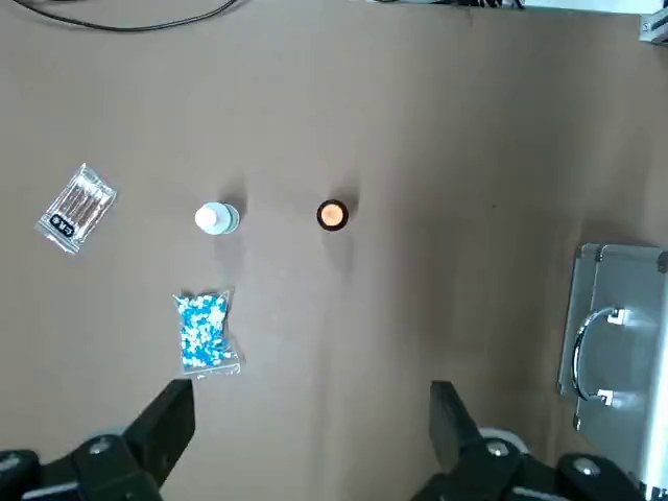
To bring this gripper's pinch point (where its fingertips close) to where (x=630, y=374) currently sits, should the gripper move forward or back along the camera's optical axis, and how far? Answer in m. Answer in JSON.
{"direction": "forward", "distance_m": 0.278}

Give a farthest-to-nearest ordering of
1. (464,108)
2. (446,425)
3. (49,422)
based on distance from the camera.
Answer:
(49,422) > (464,108) > (446,425)

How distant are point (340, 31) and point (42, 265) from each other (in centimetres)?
60.1

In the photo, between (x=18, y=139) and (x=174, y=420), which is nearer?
(x=174, y=420)

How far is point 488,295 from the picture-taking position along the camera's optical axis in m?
0.647

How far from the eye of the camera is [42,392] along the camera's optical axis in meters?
0.664

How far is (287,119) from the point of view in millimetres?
627

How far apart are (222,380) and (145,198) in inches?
12.49

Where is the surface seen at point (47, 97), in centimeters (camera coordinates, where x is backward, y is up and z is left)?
(-62.7, 24.8, 45.0)

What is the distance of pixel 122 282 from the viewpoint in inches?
25.55

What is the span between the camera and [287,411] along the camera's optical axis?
664 millimetres

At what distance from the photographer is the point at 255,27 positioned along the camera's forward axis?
61.7 cm

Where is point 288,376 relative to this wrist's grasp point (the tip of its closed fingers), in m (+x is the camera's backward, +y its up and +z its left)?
(-0.503, -0.145, 0.069)

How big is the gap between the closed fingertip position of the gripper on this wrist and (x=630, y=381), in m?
0.437

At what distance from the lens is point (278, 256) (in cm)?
64.4

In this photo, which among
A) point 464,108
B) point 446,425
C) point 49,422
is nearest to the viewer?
point 446,425

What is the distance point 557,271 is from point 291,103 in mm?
497

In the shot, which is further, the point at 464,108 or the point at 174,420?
the point at 464,108

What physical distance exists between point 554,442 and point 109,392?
2.434 feet

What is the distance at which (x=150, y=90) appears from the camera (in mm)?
625

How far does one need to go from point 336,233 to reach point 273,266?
113mm

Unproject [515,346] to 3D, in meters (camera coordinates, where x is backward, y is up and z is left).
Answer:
(-0.653, -0.145, -0.290)

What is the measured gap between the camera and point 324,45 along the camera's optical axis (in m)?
0.618

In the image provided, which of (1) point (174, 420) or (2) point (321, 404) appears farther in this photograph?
(2) point (321, 404)

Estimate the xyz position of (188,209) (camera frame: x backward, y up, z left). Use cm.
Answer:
(-63.9, 7.4, 23.3)

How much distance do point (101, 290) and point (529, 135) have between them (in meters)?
0.723

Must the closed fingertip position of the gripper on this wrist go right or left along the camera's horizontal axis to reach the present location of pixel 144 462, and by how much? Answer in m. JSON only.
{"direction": "left", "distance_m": 0.043}
